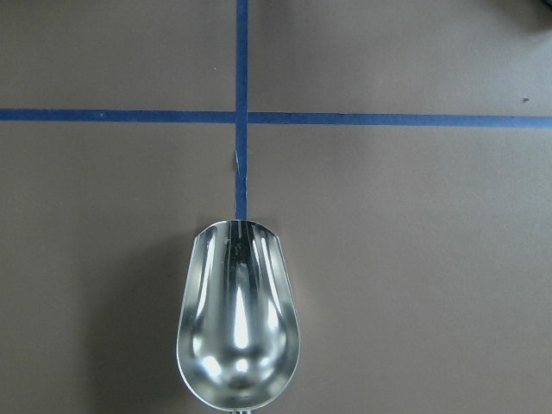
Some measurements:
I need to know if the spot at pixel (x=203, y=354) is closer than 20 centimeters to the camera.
no
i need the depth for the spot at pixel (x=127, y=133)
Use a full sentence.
The picture puts the spot at pixel (x=127, y=133) at a depth of 34 centimeters.
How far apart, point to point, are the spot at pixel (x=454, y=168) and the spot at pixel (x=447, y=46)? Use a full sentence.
A string stretched from the spot at pixel (x=454, y=168) to the spot at pixel (x=447, y=46) would measure 11 centimeters.
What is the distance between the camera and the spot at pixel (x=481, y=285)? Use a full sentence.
In camera coordinates, the spot at pixel (x=481, y=285) has a depth of 36 centimeters.
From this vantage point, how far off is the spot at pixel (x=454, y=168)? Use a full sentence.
Seen from the camera, the spot at pixel (x=454, y=168) lies at a depth of 36 centimeters.
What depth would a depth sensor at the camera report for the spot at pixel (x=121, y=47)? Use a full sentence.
Looking through the camera, the spot at pixel (x=121, y=47) is about 34 centimeters away.
